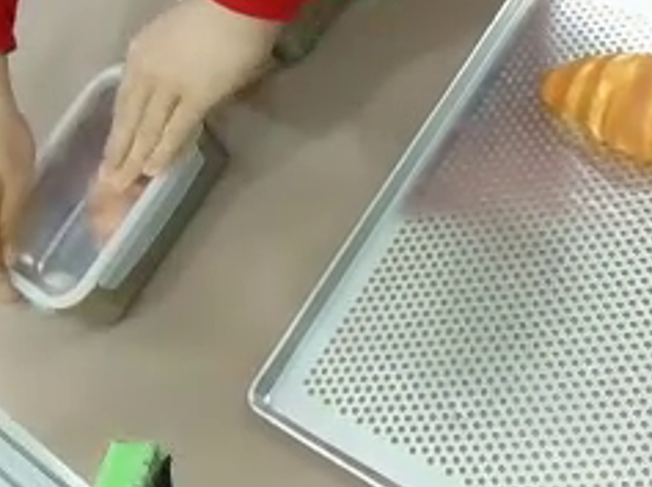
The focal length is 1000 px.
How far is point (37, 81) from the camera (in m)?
0.883
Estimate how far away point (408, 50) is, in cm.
75.9
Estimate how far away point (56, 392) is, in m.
0.698
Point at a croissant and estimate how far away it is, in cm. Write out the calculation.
Position in the image: (645, 108)
Edges: (642, 53), (642, 169)
Size in the image = 169 - 53 = 116 px
Actual size ≈ 7.4 cm
Depth = focal length × actual size / size in the image = 1000 × 7.4 / 116 = 63.8 cm
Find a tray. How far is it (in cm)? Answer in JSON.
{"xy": [592, 298], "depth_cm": 61.2}
